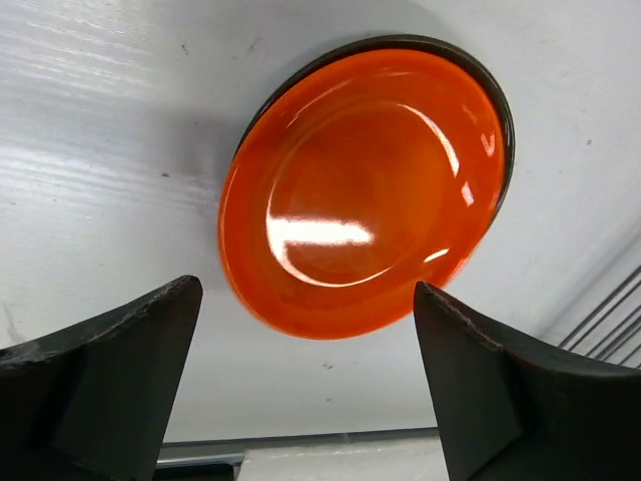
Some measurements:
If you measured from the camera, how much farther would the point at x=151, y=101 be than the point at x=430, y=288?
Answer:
around 0.025 metres
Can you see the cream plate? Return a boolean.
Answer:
false
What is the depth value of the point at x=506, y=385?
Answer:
around 0.074 metres
